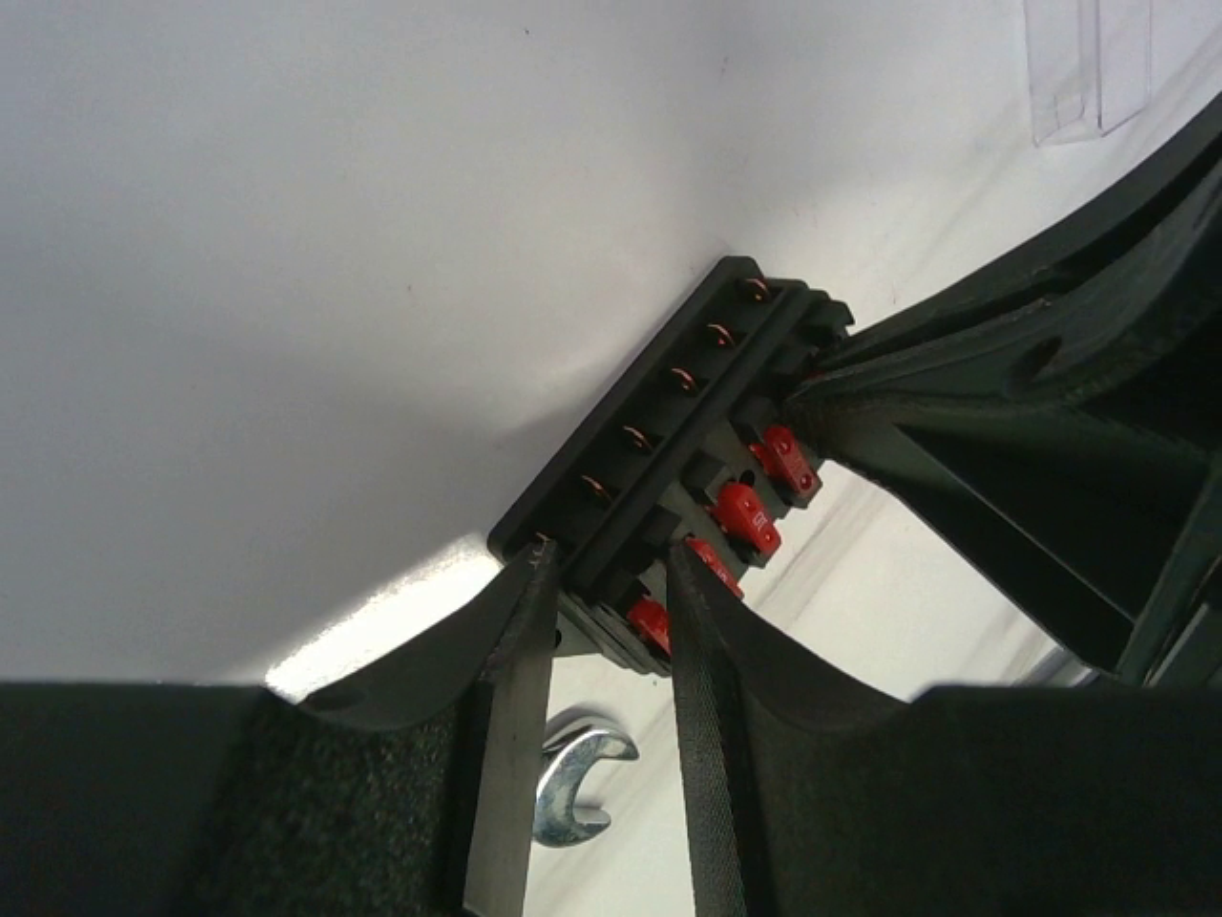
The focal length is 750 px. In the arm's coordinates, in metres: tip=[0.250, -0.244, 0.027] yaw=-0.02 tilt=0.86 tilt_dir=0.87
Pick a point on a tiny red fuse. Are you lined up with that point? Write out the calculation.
Tiny red fuse: at (646, 616)
Going straight down, the gripper lands at: (579, 551)
Error right in the image ≈ 0.009 m
Error up in the image ≈ -0.013 m
Image right, in the arm's axes = (cos(yaw), sin(yaw)) = (cos(-0.02), sin(-0.02)) = (1.000, -0.020)
Image up, in the arm's axes = (-sin(yaw), cos(yaw)) = (0.020, 1.000)
Move = error right × image right + error up × image up = 0.009 × (1.000, -0.020) + (-0.013) × (0.020, 1.000) = (0.009, -0.013) m
Goal = tip + move = (0.250, -0.244) + (0.009, -0.013) = (0.259, -0.257) m
Distance to move = √(0.009² + (-0.013)²) = 0.016 m
Lined up (within 0.02 m)? 0.016 < 0.02, so yes
